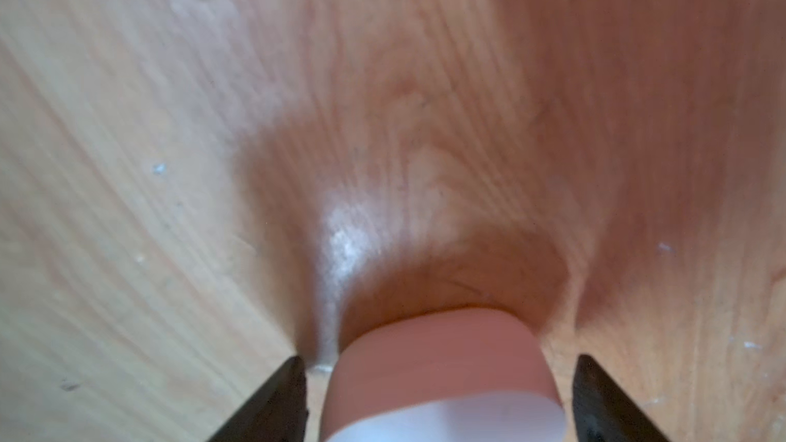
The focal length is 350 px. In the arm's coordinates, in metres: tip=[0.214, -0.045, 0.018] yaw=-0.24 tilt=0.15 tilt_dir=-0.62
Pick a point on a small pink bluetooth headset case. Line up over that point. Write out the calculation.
Small pink bluetooth headset case: at (439, 390)
Going straight down, the gripper lands at: (436, 373)
Offset right in the picture ≈ -0.002 m
Offset up in the picture ≈ 0.019 m (measured in the arm's xy plane; from this camera angle, the point appears below the landing spot)
Picture right, in the arm's axes = (cos(yaw), sin(yaw)) = (cos(-0.24), sin(-0.24)) = (0.971, -0.238)
Picture up, in the arm's axes = (-sin(yaw), cos(yaw)) = (0.238, 0.971)
Move = offset right × picture right + offset up × picture up = -0.002 × (0.971, -0.238) + 0.019 × (0.238, 0.971) = (0.003, 0.019) m
Target = tip + move = (0.214, -0.045) + (0.003, 0.019) = (0.217, -0.026) m
Length of the move = √(0.003² + 0.019²) = 0.019 m
Lined up before the move (within 0.02 m)? 0.019 < 0.02, so yes
